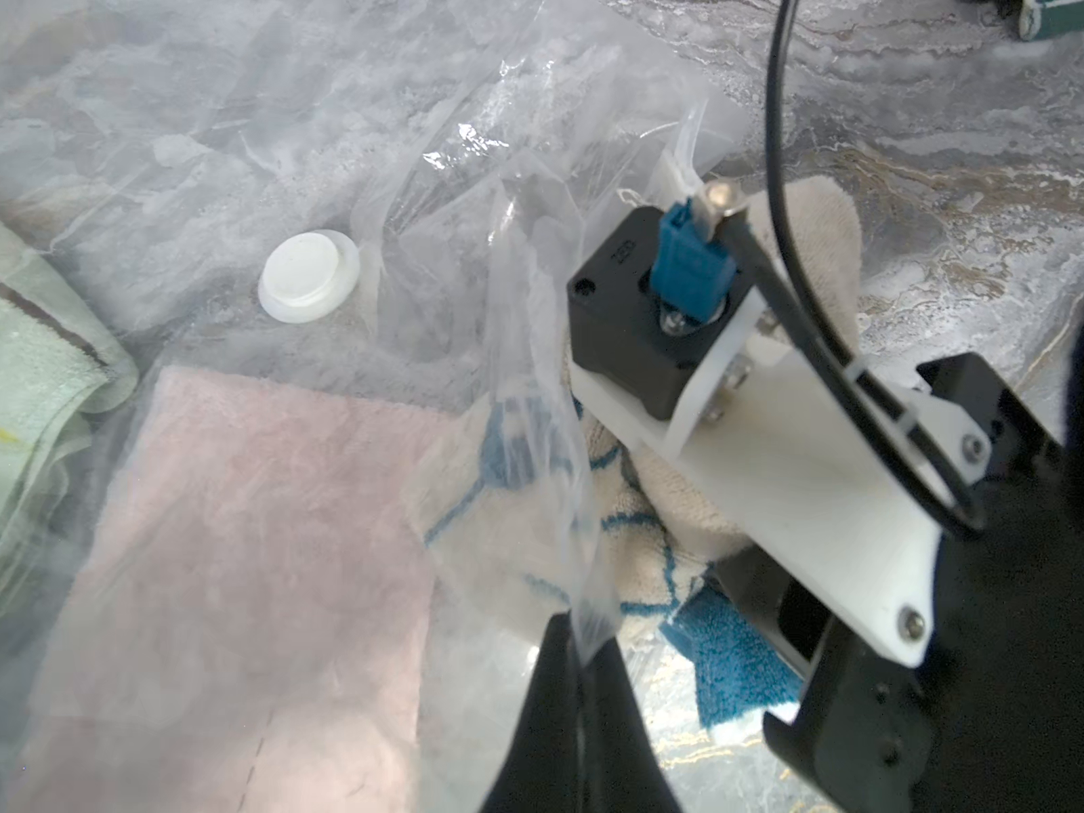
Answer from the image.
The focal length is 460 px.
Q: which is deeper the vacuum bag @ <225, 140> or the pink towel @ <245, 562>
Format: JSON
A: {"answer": "vacuum bag"}
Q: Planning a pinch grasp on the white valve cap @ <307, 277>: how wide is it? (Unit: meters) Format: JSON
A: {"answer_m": 0.060}
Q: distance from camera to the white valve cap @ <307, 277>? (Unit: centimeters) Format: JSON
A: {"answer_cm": 25.4}
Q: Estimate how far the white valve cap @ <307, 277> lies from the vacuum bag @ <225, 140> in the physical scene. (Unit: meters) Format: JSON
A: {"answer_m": 0.101}
